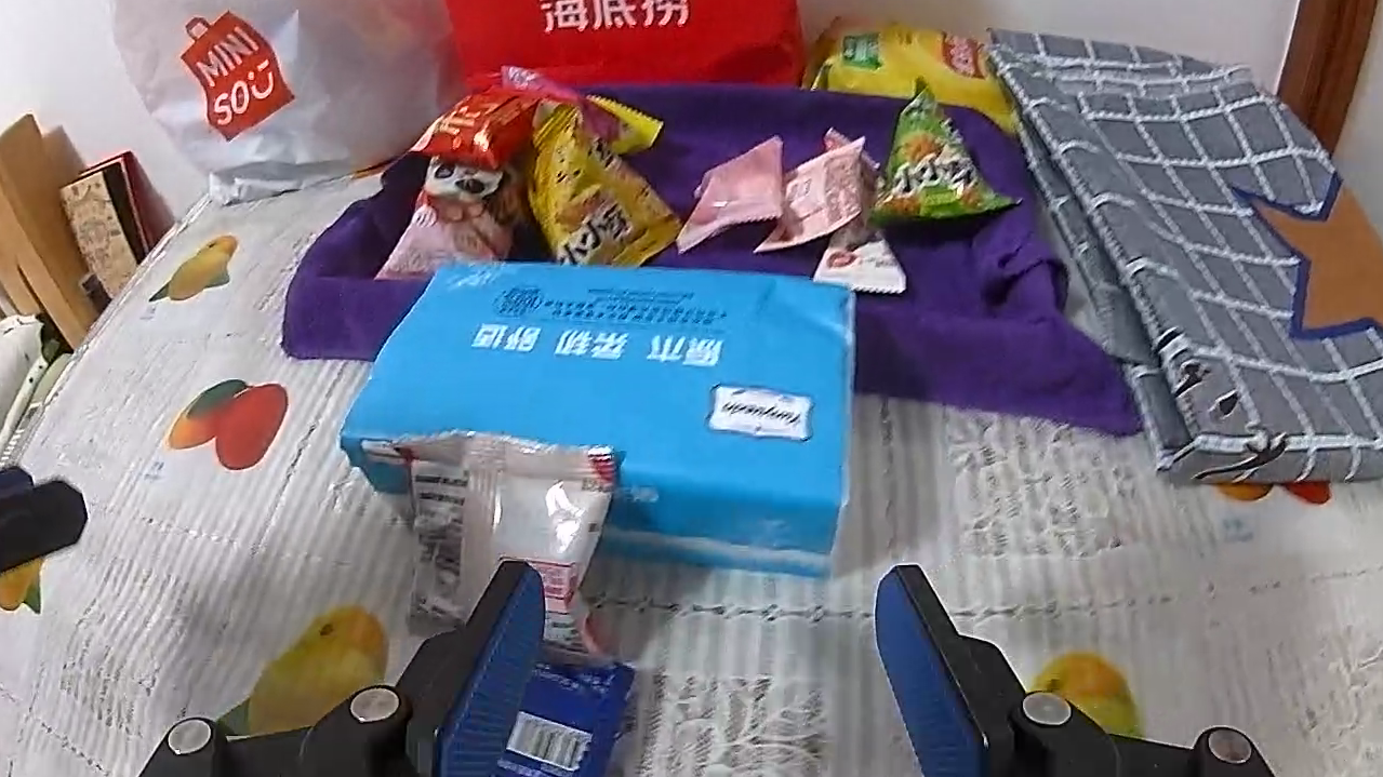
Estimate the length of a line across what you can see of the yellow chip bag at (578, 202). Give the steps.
Actual size ≈ 4.8 cm
Opposite edges: (545, 234), (623, 161)
Size in the image = √((623 − 545)² + (234 − 161)²) = 107 px
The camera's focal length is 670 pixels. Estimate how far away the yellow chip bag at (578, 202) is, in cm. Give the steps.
Distance from the camera = focal length × actual size ÷ size in the image = 670 × 4.8 ÷ 107 = 30.1 cm
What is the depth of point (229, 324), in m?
0.316
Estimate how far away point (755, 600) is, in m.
0.205
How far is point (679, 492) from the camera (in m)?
0.173
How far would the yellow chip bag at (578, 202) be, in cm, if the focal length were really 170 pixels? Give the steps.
Distance from the camera = focal length × actual size ÷ size in the image = 170 × 4.8 ÷ 107 = 7.6 cm
